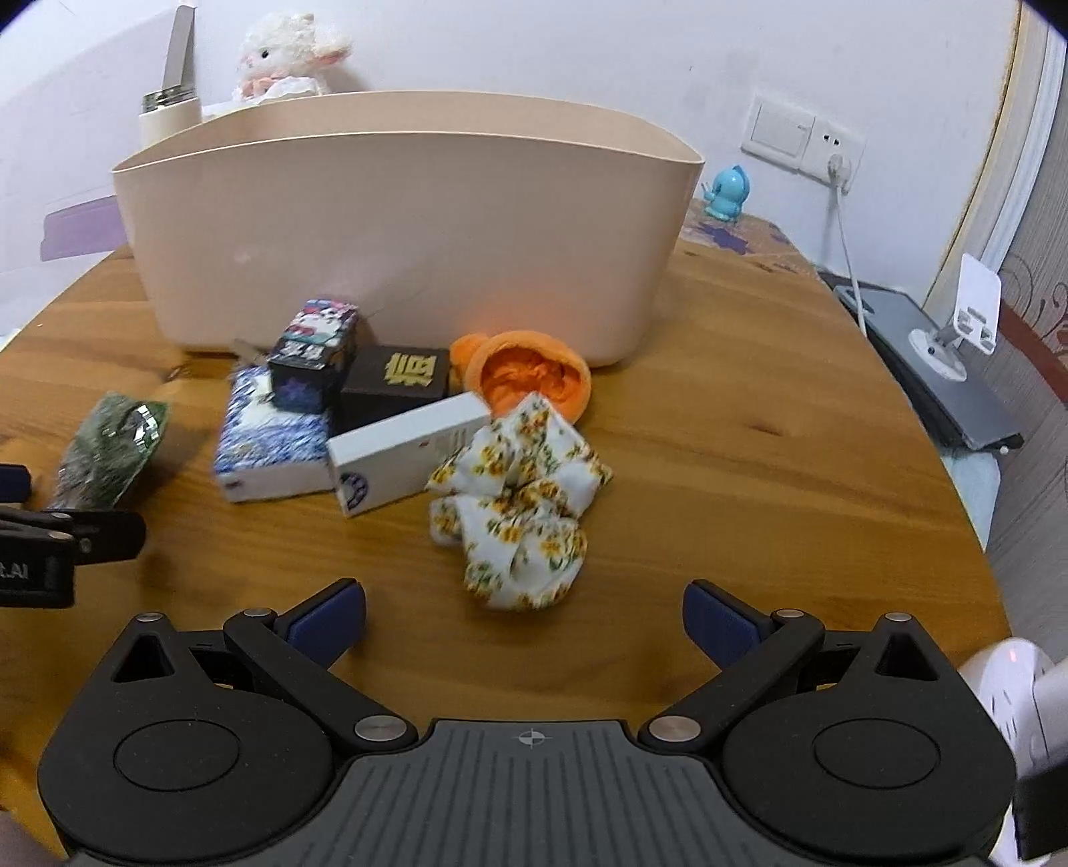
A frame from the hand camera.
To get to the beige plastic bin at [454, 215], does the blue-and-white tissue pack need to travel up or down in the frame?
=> up
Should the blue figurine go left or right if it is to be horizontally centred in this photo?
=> left
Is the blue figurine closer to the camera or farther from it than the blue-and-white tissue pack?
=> farther
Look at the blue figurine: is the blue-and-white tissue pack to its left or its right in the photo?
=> left
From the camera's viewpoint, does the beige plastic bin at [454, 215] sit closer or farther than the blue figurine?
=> closer
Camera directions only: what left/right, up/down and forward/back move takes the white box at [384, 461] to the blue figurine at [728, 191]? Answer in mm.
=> right: 282, up: 322 and forward: 319
